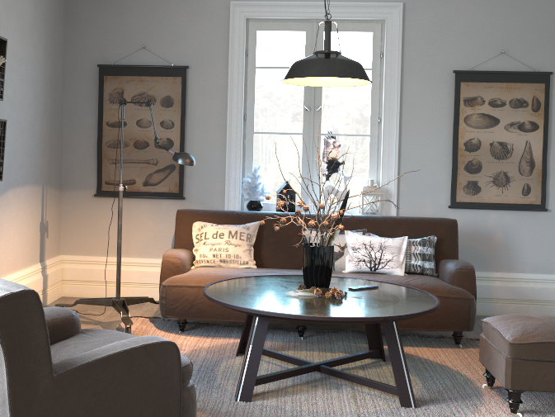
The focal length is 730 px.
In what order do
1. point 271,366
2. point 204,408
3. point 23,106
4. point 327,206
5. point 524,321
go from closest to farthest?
point 204,408, point 524,321, point 271,366, point 23,106, point 327,206

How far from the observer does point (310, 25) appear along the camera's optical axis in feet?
20.2

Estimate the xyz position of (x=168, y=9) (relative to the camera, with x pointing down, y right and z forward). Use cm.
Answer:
(-170, -93, 614)

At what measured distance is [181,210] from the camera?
569 cm

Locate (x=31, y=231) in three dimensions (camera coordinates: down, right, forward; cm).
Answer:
(18, -190, 557)

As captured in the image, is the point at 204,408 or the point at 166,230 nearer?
the point at 204,408

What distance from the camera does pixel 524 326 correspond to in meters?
3.73

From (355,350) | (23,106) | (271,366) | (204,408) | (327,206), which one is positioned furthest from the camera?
(327,206)

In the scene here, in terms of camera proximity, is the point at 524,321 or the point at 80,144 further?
the point at 80,144

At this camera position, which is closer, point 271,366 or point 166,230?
point 271,366

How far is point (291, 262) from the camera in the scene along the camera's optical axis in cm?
557

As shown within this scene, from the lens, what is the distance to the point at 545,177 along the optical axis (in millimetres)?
6118

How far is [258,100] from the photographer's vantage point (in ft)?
20.4

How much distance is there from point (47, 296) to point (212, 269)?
5.26ft

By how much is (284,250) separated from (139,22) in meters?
2.34

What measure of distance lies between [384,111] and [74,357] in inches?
165

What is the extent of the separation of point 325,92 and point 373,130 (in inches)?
20.6

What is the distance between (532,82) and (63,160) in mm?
3984

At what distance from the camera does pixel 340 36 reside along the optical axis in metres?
6.16

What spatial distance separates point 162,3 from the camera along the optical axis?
6133mm

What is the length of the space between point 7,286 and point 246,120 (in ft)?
13.5

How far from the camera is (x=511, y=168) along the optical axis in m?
6.12

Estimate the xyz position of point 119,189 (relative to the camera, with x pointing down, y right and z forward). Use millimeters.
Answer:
(-134, -1122, 5148)
